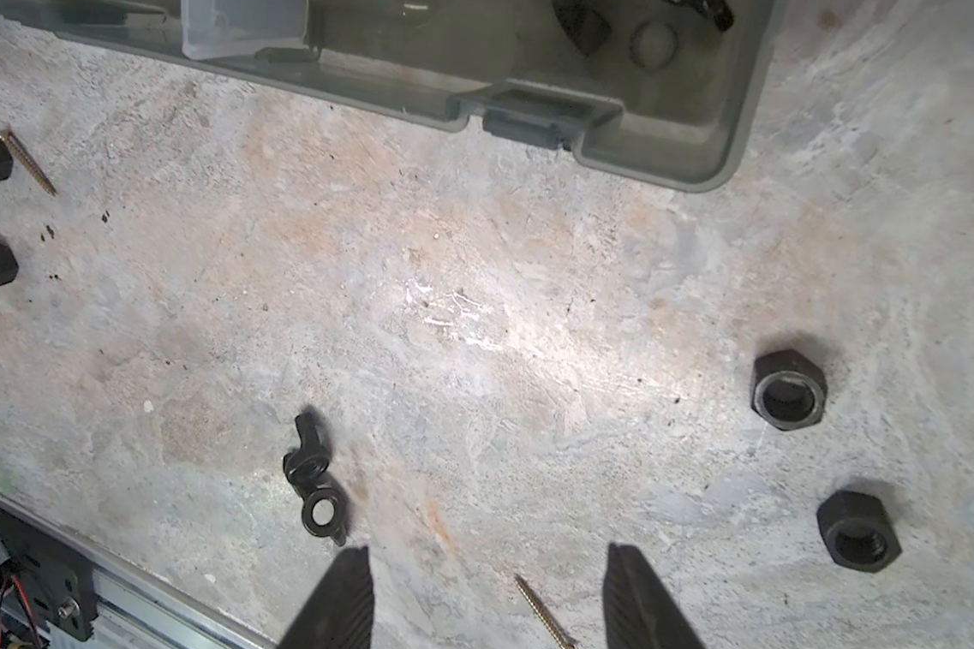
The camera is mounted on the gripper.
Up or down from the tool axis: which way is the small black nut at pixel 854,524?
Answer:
down
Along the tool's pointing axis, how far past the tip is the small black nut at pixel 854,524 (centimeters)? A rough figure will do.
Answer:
7
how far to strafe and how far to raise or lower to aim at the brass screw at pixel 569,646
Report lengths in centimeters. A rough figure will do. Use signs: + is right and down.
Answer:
(4, 18)
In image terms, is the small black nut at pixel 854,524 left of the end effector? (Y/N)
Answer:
N
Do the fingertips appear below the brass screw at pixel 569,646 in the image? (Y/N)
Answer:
N
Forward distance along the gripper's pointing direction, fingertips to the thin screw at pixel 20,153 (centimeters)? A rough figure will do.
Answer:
23
